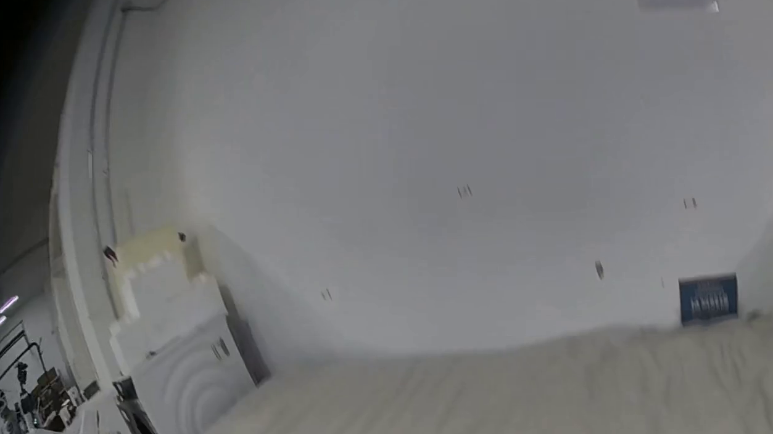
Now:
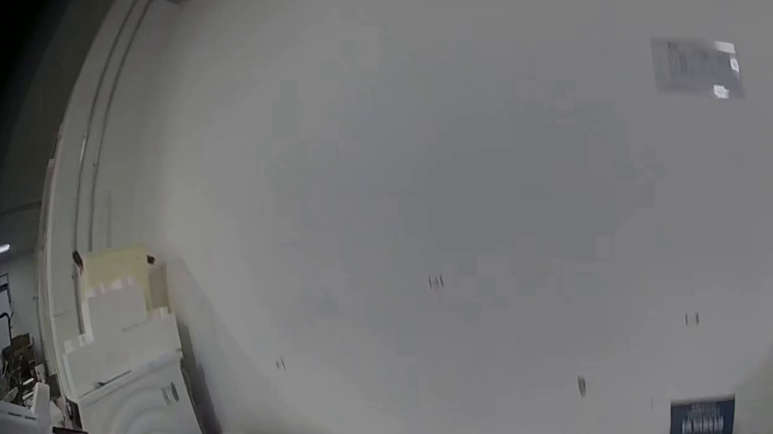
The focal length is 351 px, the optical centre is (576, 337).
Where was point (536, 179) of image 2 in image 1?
[543, 98]
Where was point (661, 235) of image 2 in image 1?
[656, 136]
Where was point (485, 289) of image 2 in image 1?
[508, 195]
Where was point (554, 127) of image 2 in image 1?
[553, 54]
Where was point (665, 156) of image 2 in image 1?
[653, 70]
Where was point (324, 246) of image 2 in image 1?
[358, 181]
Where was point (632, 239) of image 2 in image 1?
[630, 140]
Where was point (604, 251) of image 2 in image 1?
[607, 153]
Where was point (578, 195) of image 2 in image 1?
[580, 108]
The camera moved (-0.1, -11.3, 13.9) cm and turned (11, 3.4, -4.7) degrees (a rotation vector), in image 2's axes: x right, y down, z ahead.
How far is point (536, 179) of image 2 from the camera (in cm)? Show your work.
In image 1: (543, 98)
Lens distortion: too large to triangulate
Estimated depth: about 73.6 cm
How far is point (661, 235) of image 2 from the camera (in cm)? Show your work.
In image 1: (656, 136)
Lens distortion: too large to triangulate
Estimated depth: about 76.2 cm
